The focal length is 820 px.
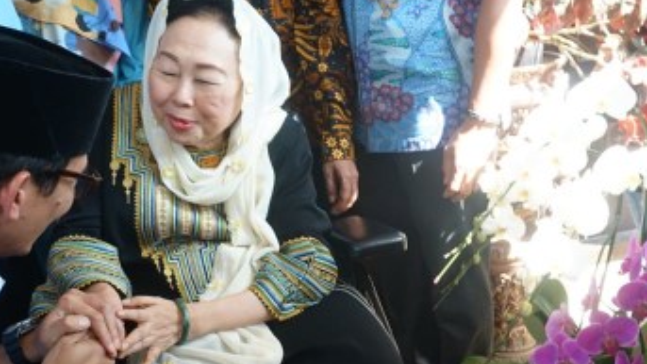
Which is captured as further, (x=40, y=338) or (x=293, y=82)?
(x=293, y=82)

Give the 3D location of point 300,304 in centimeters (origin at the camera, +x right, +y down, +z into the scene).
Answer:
(-5, 25, 168)

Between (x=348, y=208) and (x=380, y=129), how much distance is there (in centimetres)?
21

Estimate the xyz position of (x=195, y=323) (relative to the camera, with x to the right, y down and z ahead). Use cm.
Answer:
(-25, 27, 156)

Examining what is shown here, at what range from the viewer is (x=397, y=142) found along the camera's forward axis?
74.9 inches

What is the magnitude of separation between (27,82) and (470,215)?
1.20 m

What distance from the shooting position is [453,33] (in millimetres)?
1860

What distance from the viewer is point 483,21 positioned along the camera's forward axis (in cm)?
179

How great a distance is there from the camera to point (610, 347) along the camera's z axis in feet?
3.83

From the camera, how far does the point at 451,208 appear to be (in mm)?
1955

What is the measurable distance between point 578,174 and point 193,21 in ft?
2.60

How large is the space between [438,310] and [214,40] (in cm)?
87

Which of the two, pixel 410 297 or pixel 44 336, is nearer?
pixel 44 336

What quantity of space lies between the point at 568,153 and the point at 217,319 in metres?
0.72

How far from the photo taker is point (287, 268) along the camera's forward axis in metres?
1.68

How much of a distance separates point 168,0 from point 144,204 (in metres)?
0.42

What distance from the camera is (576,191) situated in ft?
4.27

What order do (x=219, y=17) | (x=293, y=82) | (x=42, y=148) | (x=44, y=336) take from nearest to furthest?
(x=42, y=148), (x=44, y=336), (x=219, y=17), (x=293, y=82)

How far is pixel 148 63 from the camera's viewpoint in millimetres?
1692

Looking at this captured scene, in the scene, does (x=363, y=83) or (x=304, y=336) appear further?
(x=363, y=83)

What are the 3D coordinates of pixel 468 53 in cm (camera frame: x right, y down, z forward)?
(33, -29, 187)

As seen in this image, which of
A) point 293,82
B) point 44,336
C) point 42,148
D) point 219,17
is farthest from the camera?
point 293,82

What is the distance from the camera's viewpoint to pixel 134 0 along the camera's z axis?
2.06 metres
